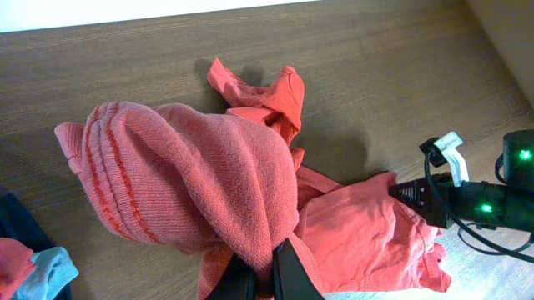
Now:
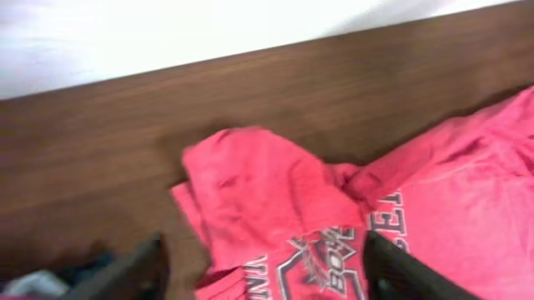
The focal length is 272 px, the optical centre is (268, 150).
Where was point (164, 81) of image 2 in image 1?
[66, 38]
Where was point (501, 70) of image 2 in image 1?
[363, 44]
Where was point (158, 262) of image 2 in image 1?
on the gripper
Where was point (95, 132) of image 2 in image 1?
out of view
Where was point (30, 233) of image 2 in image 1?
out of view
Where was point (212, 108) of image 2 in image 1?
[119, 65]
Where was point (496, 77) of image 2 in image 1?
[360, 49]
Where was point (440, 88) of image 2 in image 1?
[320, 56]
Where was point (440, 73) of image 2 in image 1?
[319, 44]
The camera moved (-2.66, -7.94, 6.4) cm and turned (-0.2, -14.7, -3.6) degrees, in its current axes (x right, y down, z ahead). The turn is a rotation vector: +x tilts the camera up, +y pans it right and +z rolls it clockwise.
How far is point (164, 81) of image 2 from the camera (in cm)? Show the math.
In image 1: (66, 38)
Lens distortion: small
Without the rotation = (66, 38) rotated by (0.2, 14.7, 3.6) degrees = (165, 43)
Disparity in y = 43 - 81 = -38 px
Pixels from centre = 43 - 150 = -107 px
Depth = (focal length * move down - pixels from centre * move ahead) / disparity = (272 * (-7.94) - (-107) * 6.4) / (-38) = (-2159.68 - (-684.8)) / (-38) = -1474.88 / (-38) = 38.8 cm
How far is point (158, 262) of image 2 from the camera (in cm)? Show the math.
In image 1: it moves with the camera, so can't triangulate
Estimated depth ~ 8.7 cm
